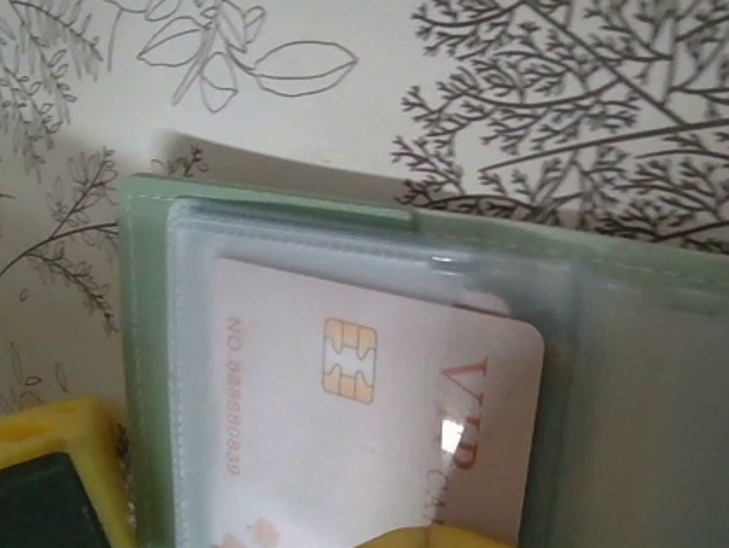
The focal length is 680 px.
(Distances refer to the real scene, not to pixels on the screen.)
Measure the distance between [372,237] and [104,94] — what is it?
0.234 ft

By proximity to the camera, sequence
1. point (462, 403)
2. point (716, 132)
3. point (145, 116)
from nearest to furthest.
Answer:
point (716, 132)
point (462, 403)
point (145, 116)

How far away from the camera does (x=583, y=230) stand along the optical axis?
84mm

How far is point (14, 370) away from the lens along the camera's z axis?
17.4 cm

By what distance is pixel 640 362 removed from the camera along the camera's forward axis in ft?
0.264

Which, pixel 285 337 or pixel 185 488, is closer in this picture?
pixel 285 337

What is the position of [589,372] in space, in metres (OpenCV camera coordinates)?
(0.029, 0.013, 0.084)

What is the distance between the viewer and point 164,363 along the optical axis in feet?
0.435

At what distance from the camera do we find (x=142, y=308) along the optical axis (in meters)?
0.136

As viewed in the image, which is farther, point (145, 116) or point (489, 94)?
point (145, 116)

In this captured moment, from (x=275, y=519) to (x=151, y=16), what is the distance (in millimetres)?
93

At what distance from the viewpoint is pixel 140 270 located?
0.135 m

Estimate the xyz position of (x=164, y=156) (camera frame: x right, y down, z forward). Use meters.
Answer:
(-0.037, -0.022, 0.130)

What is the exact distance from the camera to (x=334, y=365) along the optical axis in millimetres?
106

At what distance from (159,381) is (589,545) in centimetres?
8.6

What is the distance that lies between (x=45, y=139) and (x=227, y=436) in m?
0.079

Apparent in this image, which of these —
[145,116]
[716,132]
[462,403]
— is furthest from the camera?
[145,116]

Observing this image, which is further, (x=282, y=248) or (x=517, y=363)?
(x=282, y=248)

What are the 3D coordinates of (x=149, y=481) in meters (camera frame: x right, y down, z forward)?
(-0.044, 0.043, 0.140)

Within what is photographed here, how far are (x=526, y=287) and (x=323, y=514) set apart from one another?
0.175ft

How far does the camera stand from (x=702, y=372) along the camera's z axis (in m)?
0.076

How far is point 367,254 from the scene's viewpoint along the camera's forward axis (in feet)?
0.332

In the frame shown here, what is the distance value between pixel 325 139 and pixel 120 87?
0.171 feet
